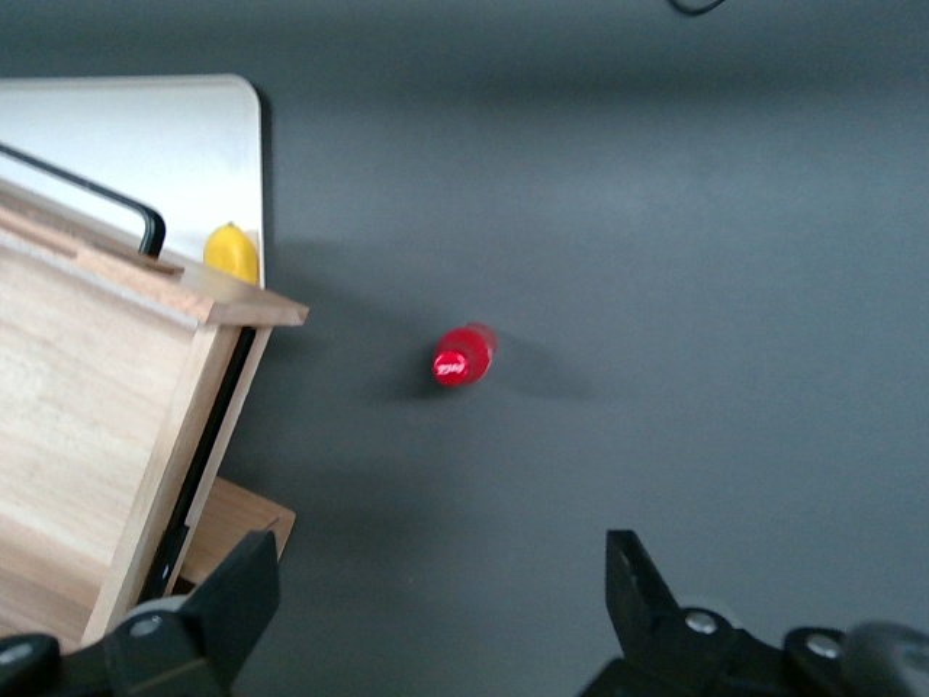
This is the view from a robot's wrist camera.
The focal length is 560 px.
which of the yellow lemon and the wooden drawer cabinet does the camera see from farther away The yellow lemon
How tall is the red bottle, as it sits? Roughly 189 mm
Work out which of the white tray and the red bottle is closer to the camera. The red bottle
